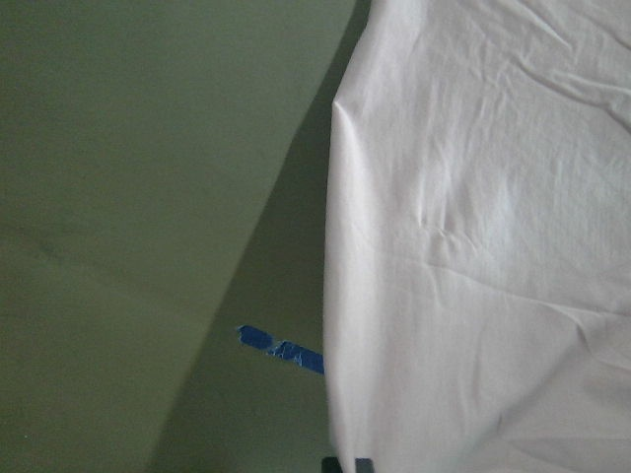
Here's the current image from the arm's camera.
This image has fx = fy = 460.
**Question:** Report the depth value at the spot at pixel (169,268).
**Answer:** 24.4 cm

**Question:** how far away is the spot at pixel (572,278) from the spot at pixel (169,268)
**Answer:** 22.5 cm

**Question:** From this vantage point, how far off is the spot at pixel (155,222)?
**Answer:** 24.2 cm

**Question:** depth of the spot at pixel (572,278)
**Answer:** 26.1 cm

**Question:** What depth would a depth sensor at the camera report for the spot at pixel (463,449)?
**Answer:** 26.5 cm

